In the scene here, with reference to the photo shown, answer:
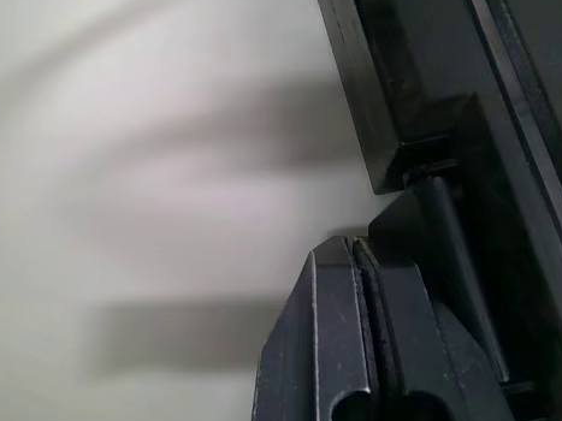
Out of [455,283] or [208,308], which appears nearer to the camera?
[455,283]

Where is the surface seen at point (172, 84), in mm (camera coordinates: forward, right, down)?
(118, -27, -31)

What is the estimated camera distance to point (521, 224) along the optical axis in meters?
0.07

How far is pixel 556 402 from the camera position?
0.07 metres

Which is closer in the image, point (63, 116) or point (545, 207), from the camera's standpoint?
point (545, 207)

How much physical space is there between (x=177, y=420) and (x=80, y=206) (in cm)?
5.3

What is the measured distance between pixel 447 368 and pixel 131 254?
0.233ft

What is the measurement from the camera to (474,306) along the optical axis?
71 millimetres

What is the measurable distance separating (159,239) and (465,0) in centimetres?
7.7

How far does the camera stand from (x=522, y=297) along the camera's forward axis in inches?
2.76

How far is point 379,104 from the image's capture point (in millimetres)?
85

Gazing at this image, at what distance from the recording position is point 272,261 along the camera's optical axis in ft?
0.34

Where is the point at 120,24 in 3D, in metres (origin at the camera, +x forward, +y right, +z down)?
(0.124, -0.042, -0.049)

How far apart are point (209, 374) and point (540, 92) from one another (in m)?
0.08

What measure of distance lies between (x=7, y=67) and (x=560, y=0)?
12.7cm

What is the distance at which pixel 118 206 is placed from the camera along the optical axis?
4.29 inches

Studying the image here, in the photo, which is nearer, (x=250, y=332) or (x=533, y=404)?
(x=533, y=404)

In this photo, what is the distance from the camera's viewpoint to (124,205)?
0.11 meters

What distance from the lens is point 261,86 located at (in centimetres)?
11.6

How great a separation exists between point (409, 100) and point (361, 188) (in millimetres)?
29

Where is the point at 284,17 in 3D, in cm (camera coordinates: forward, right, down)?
(12.1, 0.1, -4.9)
